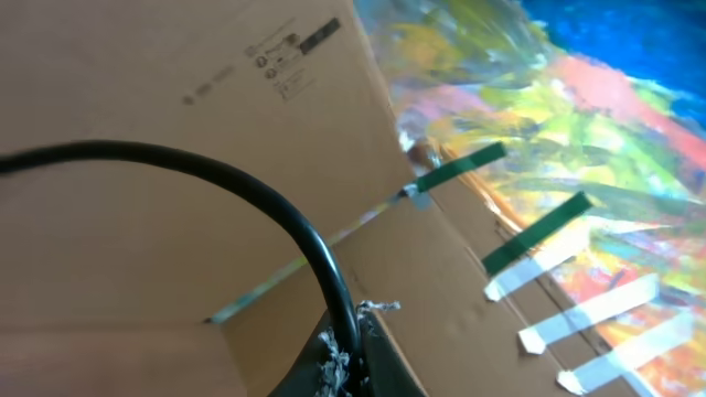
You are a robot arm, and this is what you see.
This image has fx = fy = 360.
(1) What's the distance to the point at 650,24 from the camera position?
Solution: 34.5in
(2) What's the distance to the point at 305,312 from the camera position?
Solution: 40.4in
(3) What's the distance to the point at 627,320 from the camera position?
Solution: 29.5in
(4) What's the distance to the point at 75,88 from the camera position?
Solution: 14.1in
